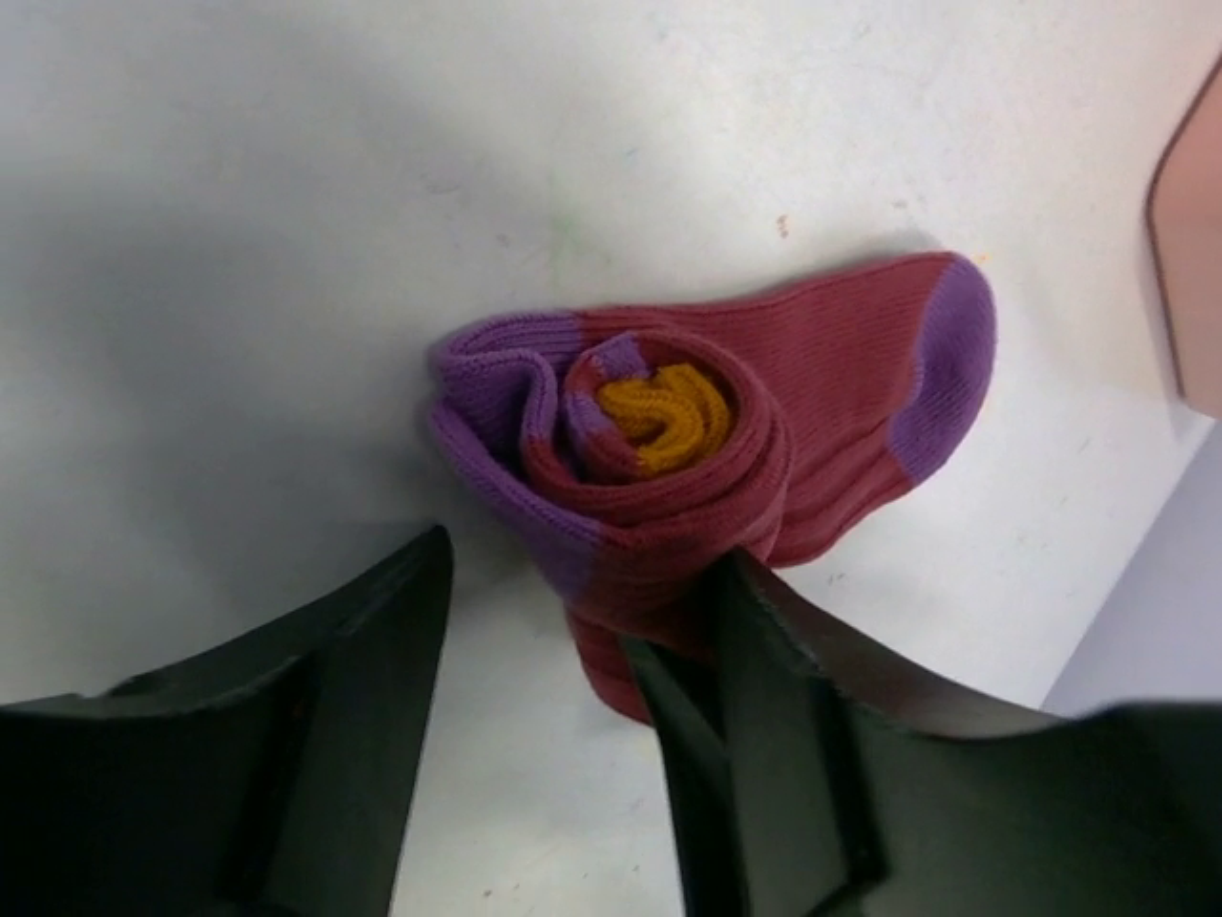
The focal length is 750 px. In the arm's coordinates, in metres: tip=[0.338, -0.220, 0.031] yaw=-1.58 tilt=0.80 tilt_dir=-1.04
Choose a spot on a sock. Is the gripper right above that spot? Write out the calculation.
Sock: pixel (646, 440)
Spot straight below the gripper: (578, 552)
Gap right in the image ≈ 0.011 m
Gap up in the image ≈ 0.025 m
Image right, in the arm's axes = (cos(yaw), sin(yaw)) = (cos(-1.58), sin(-1.58)) = (-0.009, -1.000)
Image up, in the arm's axes = (-sin(yaw), cos(yaw)) = (1.000, -0.009)
Move = gap right × image right + gap up × image up = 0.011 × (-0.009, -1.000) + 0.025 × (1.000, -0.009) = (0.025, -0.011) m
New position = tip + move = (0.338, -0.220) + (0.025, -0.011) = (0.363, -0.231) m
Distance to move = √(0.025² + (-0.011)²) = 0.027 m
Lined up (within 0.02 m)? 0.027 ≥ 0.02, so no
